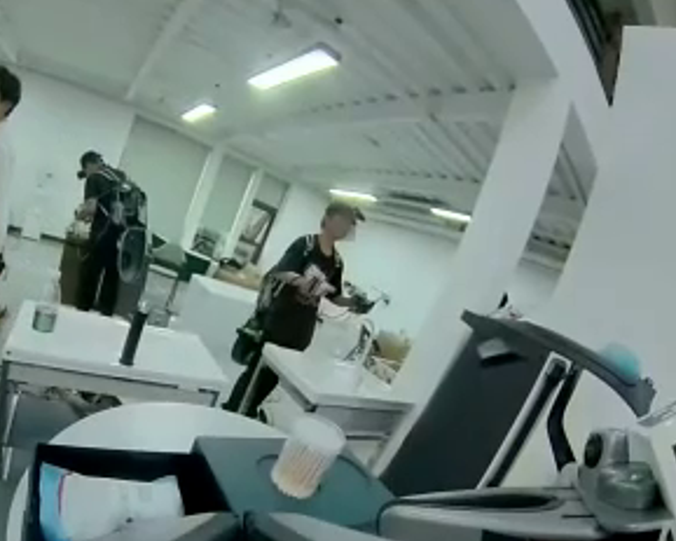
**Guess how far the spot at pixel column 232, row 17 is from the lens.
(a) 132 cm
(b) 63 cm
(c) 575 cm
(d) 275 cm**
d

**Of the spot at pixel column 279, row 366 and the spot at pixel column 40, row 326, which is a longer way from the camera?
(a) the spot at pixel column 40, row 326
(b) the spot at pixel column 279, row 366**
b

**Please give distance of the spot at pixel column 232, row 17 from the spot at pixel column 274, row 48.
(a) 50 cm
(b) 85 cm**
a

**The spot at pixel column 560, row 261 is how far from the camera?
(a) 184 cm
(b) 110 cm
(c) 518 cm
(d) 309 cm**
c

